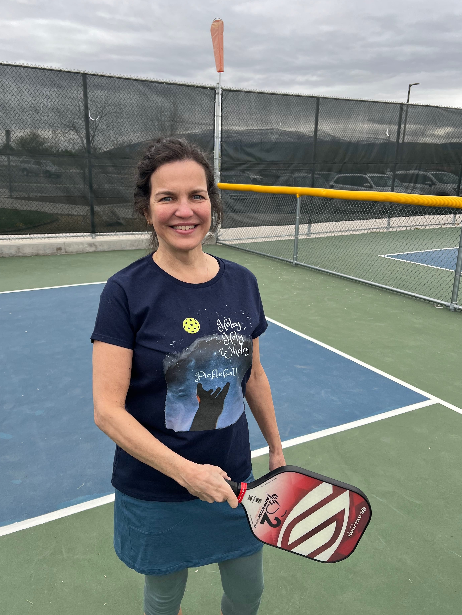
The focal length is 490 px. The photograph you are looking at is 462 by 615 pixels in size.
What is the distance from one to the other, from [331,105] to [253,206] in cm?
313

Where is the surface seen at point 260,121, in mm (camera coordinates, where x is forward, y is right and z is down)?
(10855, 642, -4124)

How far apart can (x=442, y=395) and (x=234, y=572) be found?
10.1 ft

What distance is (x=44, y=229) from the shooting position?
9.57 m

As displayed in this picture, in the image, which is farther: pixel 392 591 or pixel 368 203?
pixel 368 203

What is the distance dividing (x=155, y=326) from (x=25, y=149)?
8899 millimetres

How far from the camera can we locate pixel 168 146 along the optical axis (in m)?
1.50

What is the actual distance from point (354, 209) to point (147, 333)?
11791mm

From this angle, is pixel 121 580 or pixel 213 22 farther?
pixel 213 22

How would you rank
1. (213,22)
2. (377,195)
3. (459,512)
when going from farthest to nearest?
(213,22) → (377,195) → (459,512)

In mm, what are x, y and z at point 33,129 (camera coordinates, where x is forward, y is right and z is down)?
(8984, -3654, -3300)

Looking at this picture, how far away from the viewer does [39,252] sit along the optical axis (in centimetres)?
958

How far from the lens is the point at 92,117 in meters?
9.35

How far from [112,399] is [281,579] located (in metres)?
1.56

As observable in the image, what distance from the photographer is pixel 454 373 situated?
4.66m

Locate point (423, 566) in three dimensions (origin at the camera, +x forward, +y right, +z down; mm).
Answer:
(2461, 958, 1291)

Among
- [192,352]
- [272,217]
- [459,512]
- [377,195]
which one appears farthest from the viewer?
[272,217]

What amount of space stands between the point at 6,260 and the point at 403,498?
325 inches

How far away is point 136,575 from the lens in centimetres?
237

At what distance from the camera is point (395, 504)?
287 centimetres

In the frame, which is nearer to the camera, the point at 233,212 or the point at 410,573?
the point at 410,573

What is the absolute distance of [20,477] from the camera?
3.02m

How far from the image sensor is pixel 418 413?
12.8 feet
